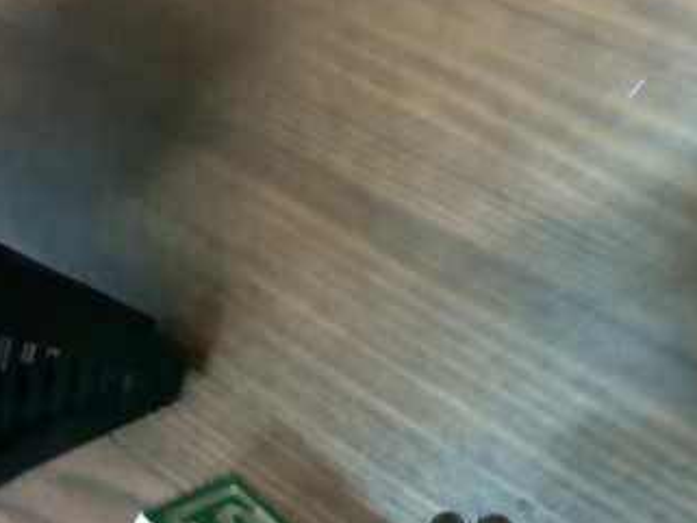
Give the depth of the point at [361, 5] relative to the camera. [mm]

About 161 millimeters.

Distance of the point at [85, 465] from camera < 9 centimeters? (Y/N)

N

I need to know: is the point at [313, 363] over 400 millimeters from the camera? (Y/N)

N

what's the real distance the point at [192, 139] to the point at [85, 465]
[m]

About 0.093 meters.

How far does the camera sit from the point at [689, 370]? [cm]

About 12.5 centimeters from the camera.

